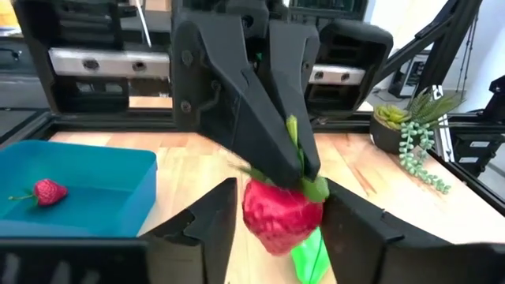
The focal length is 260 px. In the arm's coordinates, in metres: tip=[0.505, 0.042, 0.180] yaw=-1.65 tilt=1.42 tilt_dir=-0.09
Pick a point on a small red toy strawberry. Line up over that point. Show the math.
Small red toy strawberry: at (50, 192)
Spot straight below the gripper: (278, 189)
Error right in the image ≈ -0.257 m
Error up in the image ≈ 0.157 m
Image right, in the arm's axes = (cos(yaw), sin(yaw)) = (cos(-1.65), sin(-1.65)) = (-0.079, -0.997)
Image up, in the arm's axes = (-sin(yaw), cos(yaw)) = (0.997, -0.079)
Move = error right · image right + error up · image up = -0.257 · (-0.079, -0.997) + 0.157 · (0.997, -0.079) = (0.177, 0.244) m
Target = tip + move = (0.505, 0.042) + (0.177, 0.244) = (0.682, 0.286) m
Length of the move = √(0.177² + 0.244²) = 0.301 m
Lined up before moving (within 0.02 m)? 0.301 ≥ 0.02, so no
